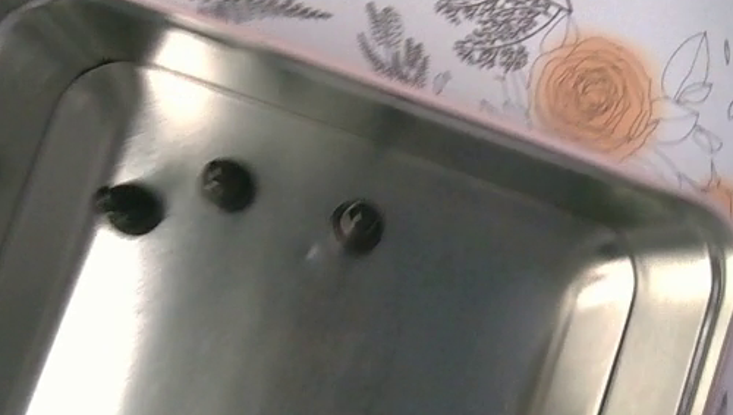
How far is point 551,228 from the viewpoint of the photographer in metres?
0.19

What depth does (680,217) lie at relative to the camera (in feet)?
0.56

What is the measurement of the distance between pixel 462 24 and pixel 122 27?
10.2cm

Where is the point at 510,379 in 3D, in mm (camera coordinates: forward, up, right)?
(187, -52, 44)

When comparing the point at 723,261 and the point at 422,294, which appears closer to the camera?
the point at 723,261

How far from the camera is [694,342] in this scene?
0.16m

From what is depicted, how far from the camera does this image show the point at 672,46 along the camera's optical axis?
0.21m

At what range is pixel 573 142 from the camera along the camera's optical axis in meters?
0.20

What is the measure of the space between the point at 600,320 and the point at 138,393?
0.14 metres

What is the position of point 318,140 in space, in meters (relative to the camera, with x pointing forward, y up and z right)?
(0.190, 0.020, -0.014)

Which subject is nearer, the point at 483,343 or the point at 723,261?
the point at 723,261

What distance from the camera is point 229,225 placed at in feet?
0.61

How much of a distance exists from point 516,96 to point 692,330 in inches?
3.42

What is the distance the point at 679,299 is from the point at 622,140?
0.06 metres

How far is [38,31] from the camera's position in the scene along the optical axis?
155mm

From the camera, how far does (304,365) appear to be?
0.18m

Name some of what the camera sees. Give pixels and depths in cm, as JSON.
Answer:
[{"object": "silver tin", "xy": [634, 348], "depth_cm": 18.2}]
